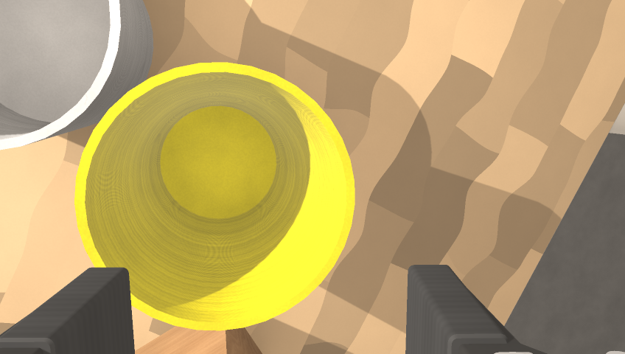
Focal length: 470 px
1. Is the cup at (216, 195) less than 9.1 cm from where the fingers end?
Nope.
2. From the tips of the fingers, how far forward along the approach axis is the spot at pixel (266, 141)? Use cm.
13.3 cm.
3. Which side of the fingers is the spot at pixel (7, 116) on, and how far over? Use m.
0.118 m left.
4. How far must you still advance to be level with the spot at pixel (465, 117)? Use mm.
159 mm.
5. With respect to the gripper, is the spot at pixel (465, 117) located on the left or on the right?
Right.
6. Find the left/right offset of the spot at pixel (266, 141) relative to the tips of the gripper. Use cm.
1.2 cm left.
